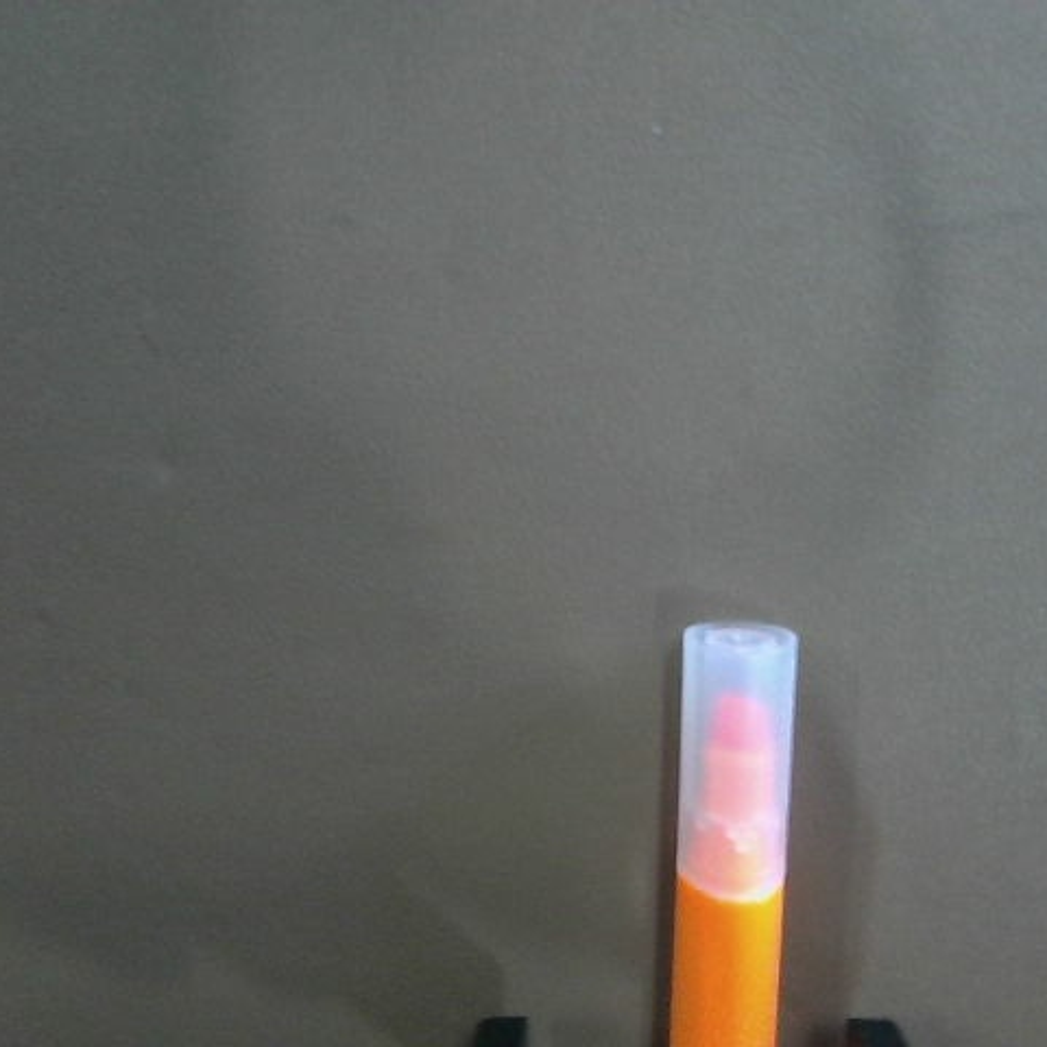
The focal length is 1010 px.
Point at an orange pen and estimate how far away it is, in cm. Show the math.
Position in the image: (740, 664)
Endpoints: (679, 833), (786, 837)
Size in pixels = √((786 − 679)² + (837 − 833)²) = 107 px
Actual size ≈ 1.5 cm
Distance = focal length × actual size / size in pixels = 1010 × 1.5 / 107 = 14.2 cm
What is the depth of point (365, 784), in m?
0.150
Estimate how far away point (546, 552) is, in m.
0.146
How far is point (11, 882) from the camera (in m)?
0.152
